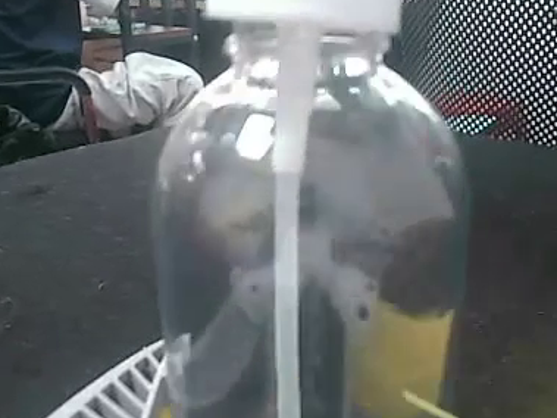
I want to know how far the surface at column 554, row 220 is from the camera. Roughly 30.9 cm
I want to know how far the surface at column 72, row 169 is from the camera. Roughly 38.2 cm
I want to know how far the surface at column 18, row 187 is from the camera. Roughly 35.4 cm
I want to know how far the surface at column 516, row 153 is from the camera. Roughly 39.7 cm
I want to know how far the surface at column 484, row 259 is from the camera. Roughly 26.9 cm
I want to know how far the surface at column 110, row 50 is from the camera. Roughly 199.9 cm
